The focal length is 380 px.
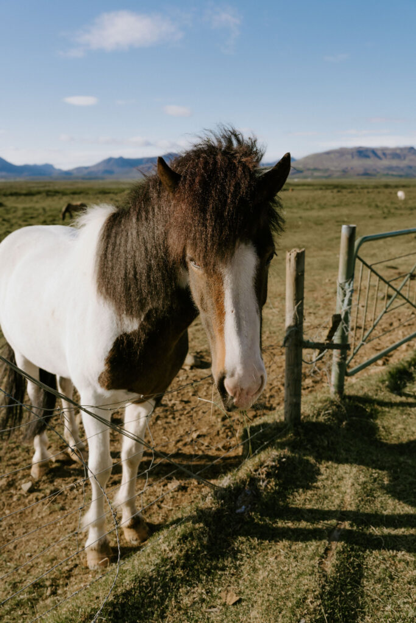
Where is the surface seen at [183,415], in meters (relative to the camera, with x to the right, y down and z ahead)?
(-0.27, 1.15, 4.26)

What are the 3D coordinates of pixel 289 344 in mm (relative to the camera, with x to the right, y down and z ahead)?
(668, 274, 3164)

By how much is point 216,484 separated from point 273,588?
99cm

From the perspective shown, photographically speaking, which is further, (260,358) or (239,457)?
(239,457)

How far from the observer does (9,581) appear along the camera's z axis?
255 centimetres

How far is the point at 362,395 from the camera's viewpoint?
4.16m

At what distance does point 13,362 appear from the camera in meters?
3.70

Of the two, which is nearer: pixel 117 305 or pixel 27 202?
pixel 117 305

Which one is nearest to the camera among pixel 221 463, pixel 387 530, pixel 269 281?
pixel 387 530

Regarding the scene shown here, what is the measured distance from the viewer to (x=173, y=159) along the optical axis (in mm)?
2020

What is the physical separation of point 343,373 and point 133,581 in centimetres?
260

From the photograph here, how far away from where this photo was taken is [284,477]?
121 inches

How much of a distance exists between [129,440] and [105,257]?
1.45 m

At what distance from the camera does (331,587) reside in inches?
89.4

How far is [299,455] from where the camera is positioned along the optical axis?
3242 millimetres

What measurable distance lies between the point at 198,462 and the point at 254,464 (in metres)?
0.73

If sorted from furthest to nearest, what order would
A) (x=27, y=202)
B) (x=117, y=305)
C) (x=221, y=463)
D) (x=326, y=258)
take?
(x=27, y=202)
(x=326, y=258)
(x=221, y=463)
(x=117, y=305)

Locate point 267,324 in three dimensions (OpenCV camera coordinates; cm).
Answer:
(101, 22, 648)

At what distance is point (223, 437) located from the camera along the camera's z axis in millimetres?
3912

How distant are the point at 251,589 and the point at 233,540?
1.13 ft

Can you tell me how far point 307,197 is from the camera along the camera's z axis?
3688cm

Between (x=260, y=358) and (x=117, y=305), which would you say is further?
(x=117, y=305)

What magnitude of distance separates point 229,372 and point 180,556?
5.23ft
